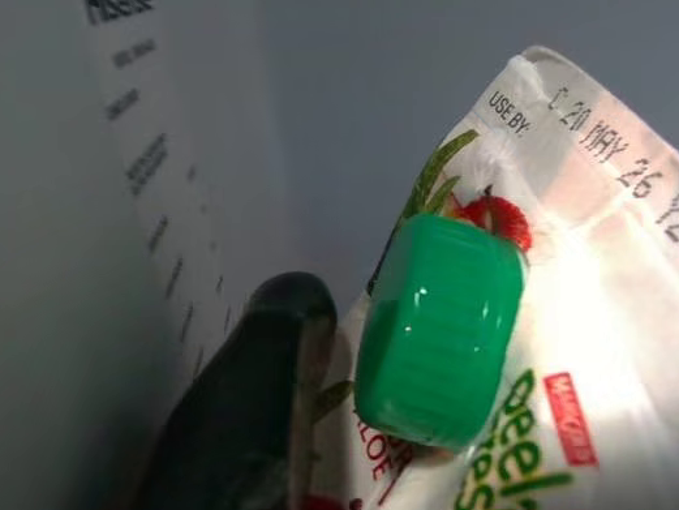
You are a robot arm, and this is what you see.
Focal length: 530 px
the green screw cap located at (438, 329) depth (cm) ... 6
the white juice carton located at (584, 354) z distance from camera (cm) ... 6
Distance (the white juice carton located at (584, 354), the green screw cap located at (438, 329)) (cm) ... 2
